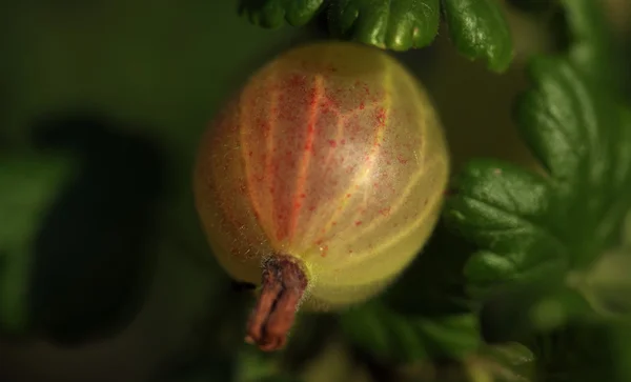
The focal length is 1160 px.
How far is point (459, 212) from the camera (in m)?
0.08
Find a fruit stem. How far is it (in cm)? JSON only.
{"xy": [277, 303], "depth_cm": 7.1}
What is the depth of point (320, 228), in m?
0.07
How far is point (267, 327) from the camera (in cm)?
7.0
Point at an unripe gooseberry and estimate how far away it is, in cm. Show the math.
Pixel: (321, 181)
Edge pixels: (249, 341), (378, 51)
Size in pixels = √((378 − 249)² + (341 − 51)²) = 317 px
Actual size ≈ 2.0 cm
Distance = focal length × actual size / size in pixels = 1160 × 2.0 / 317 = 7.3 cm
